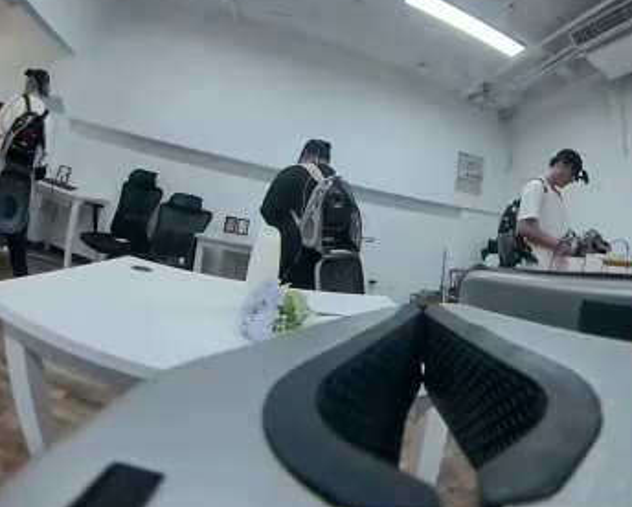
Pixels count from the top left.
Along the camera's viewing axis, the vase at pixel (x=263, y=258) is 0.71 m out.
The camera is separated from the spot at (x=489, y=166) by 3.14 m.
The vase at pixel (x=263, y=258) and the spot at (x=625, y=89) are 3.54 m apart.
